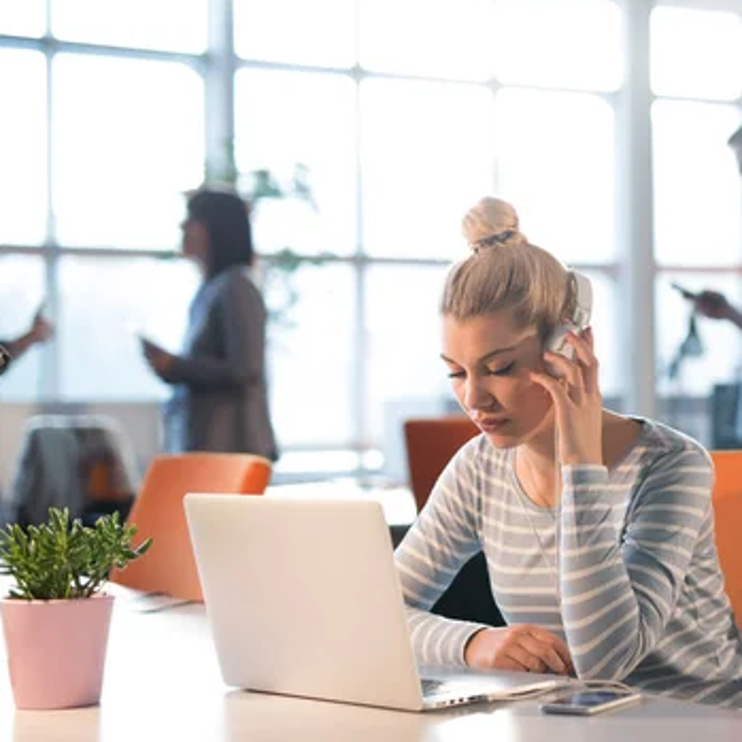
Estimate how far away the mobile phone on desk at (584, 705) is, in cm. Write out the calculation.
Endpoints: (541, 706), (637, 700)
Actual span: about 8.6 cm
Span in pixels = sqrt((637 - 541)^2 + (706 - 700)^2) = 96 px
Focal length: about 1720 px
Distance from the camera = focal length * actual span / span in pixels = 1720 * 8.6 / 96 = 154.1 cm
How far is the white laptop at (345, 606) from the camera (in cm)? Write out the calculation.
Endpoints: (219, 668), (567, 679)
Actual span: about 32.3 cm
Span in pixels = sqrt((567 - 219)^2 + (679 - 668)^2) = 348 px
Distance from the camera = focal length * actual span / span in pixels = 1720 * 32.3 / 348 = 159.6 cm
